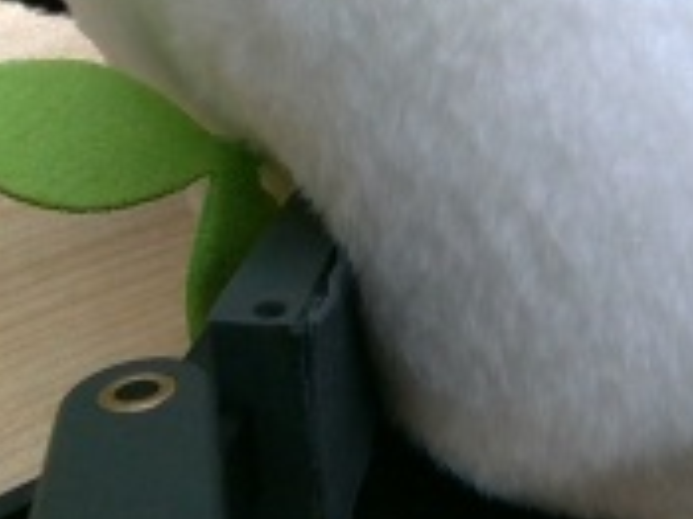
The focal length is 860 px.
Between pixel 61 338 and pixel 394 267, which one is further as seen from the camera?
pixel 61 338

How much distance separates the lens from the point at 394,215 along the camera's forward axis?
0.259 ft

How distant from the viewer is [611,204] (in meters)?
0.068

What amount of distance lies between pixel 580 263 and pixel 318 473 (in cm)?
2.8

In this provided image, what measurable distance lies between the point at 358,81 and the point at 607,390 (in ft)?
0.114

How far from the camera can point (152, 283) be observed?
0.163 m

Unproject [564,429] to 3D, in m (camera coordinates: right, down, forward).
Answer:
(0.019, 0.015, 0.075)

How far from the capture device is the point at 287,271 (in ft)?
0.264

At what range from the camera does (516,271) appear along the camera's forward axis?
0.238ft

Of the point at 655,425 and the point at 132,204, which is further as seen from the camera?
the point at 132,204

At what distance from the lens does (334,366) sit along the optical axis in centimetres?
7.7

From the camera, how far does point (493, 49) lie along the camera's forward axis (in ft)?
0.223

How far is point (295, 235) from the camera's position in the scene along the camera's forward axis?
8.7 cm

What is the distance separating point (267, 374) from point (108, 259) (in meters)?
0.100

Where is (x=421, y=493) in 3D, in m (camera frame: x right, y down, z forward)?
(0.008, 0.023, 0.088)

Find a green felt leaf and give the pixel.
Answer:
(49, 124)
